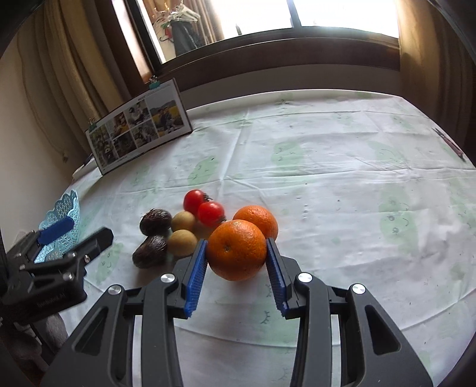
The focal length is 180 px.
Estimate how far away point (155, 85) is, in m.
0.344
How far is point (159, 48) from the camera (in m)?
0.691
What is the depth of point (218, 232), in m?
0.112
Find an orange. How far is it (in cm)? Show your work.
Position in the image: (237, 245)
Edge pixels: (206, 250), (266, 250)
Size in pixels = 266 − 206 = 60 px
Actual size ≈ 3.7 cm
Depth = focal length × actual size / size in pixels = 180 × 3.7 / 60 = 11.1 cm
